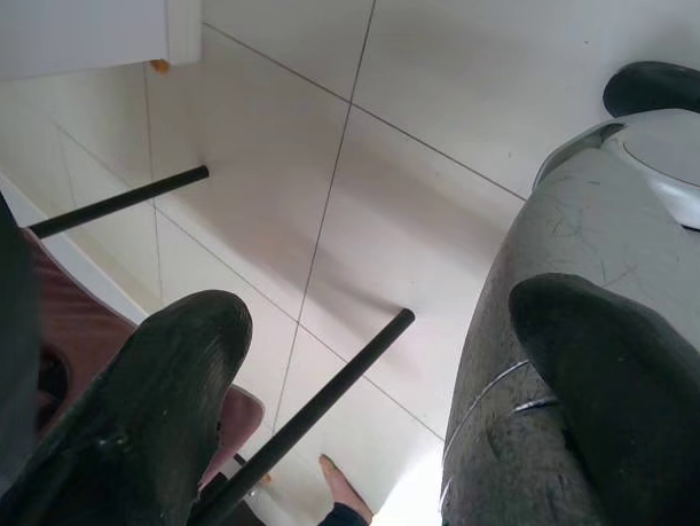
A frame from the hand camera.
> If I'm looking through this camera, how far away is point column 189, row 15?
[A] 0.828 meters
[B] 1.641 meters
A
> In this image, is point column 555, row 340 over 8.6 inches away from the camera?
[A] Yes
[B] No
B
